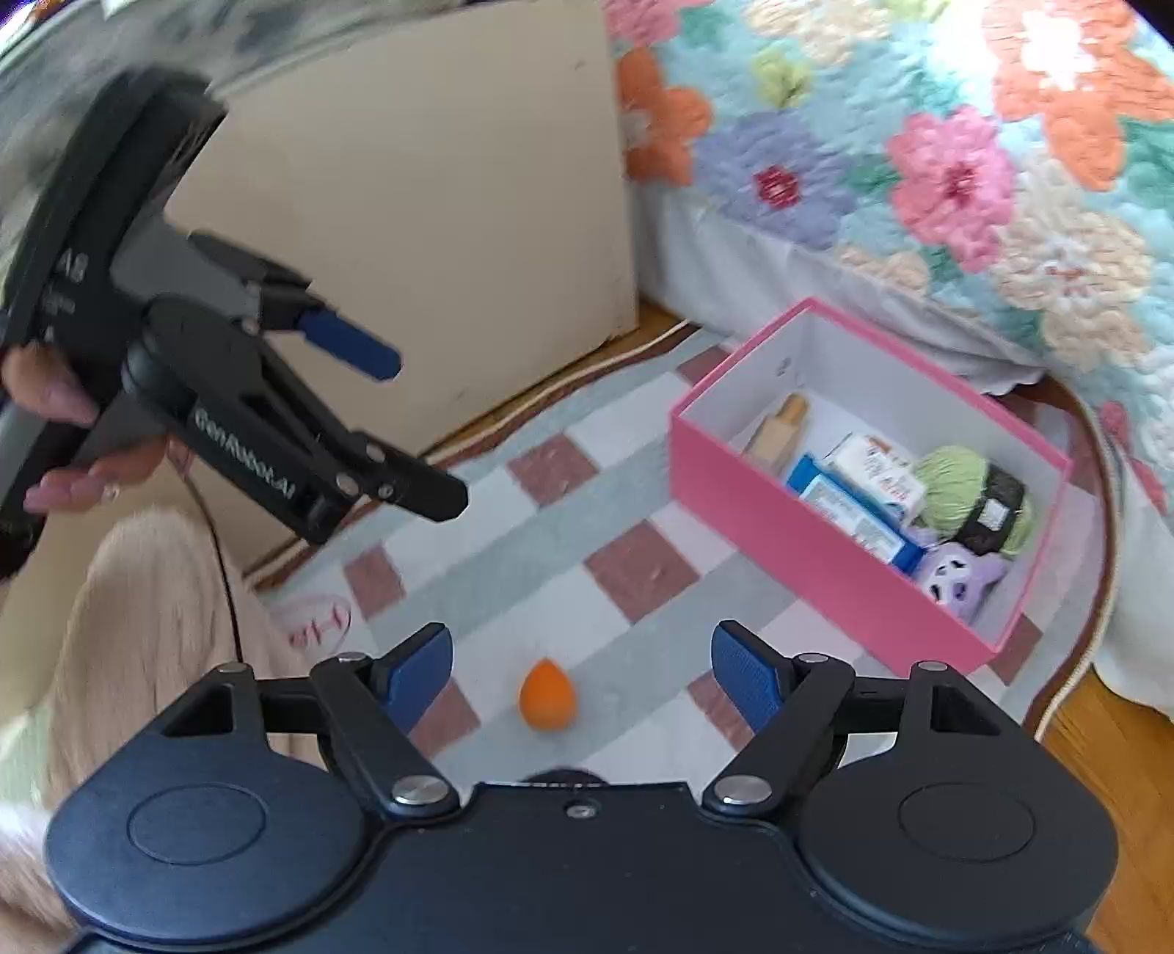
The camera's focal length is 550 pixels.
Q: From the camera's perspective, is 'to the left of the orange egg-shaped sponge' a wrong description of where the purple toy is?
A: yes
Q: Which side of the image is free of the purple toy, right or left?
A: left
Q: For someone looking through this camera's viewfinder, is the open pink box at (807, 557) on their left or right?
A: right
